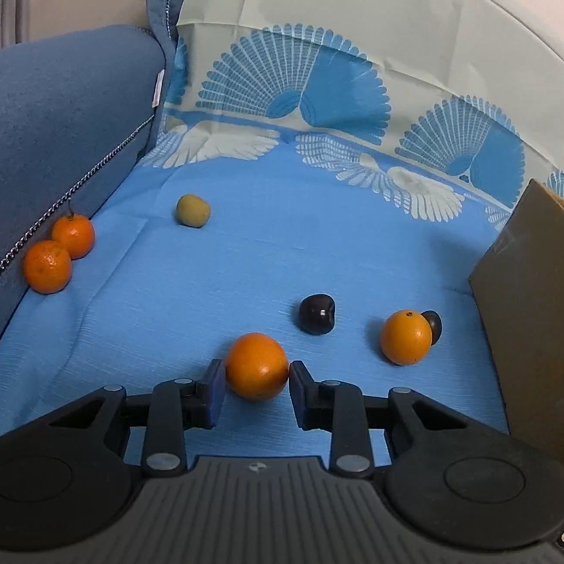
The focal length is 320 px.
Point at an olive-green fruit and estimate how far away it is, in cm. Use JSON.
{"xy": [192, 210], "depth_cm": 26.1}
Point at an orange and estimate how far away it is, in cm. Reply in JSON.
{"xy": [257, 365], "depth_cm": 14.8}
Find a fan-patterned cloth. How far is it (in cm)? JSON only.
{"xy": [312, 95], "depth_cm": 39.6}
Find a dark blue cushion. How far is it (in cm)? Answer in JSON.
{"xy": [8, 143], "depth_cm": 14.4}
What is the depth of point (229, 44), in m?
0.346
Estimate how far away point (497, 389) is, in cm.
21.2
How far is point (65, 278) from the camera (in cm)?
20.6
